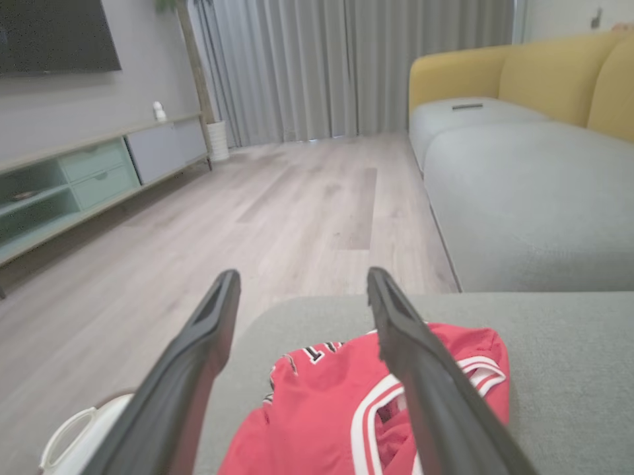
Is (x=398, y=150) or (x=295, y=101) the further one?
(x=295, y=101)

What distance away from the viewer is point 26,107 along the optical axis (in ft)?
5.585

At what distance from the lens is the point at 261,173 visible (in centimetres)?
265.7

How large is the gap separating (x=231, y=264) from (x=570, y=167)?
1.139 metres

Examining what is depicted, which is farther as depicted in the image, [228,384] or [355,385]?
[228,384]

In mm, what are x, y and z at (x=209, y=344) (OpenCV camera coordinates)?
(-26, 26, 75)

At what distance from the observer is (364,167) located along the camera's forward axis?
2.454 m

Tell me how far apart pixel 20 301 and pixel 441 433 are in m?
1.744

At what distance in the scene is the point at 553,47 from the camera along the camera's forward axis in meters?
1.678

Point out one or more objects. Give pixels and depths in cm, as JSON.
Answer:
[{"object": "handle", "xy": [76, 431], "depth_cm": 53.6}, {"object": "wood floor", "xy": [287, 211], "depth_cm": 181.5}, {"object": "yellow-backed sofa", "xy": [571, 145], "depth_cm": 95.1}, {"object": "low TV cabinet", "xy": [43, 192], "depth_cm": 151.3}, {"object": "garment", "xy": [333, 410], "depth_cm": 22.1}]

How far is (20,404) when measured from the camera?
0.761 m

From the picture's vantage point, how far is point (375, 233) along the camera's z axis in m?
1.430

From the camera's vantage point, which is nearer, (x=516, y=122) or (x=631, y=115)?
(x=631, y=115)

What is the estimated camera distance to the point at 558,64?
1587 millimetres

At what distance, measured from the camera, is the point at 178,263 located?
138.3 centimetres

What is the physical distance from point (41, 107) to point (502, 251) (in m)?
2.424

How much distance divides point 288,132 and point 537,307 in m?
3.753

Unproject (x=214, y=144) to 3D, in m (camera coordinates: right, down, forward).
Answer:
(-1.024, -0.933, 3.200)
